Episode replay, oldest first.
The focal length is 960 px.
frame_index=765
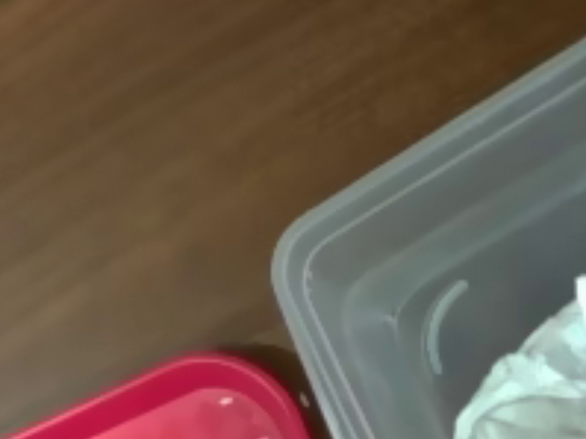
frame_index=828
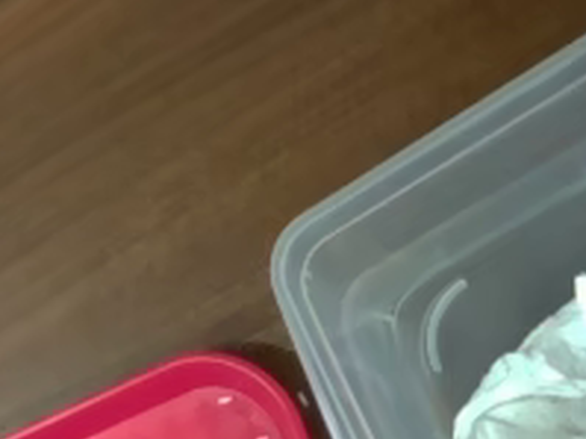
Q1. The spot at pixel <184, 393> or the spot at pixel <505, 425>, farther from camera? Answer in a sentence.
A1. The spot at pixel <184, 393> is deeper.

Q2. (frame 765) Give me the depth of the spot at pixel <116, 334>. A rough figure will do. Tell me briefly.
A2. About 441 mm.

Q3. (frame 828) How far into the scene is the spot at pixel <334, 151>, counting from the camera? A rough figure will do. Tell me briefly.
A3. Roughly 426 mm from the viewpoint.

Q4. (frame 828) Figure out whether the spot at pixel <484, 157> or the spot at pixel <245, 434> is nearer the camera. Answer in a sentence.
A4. The spot at pixel <484, 157> is nearer.

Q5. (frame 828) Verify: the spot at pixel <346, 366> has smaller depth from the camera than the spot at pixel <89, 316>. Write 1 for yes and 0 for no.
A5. 1

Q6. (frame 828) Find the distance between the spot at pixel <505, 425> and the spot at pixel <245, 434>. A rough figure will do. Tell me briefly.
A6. Approximately 115 mm.

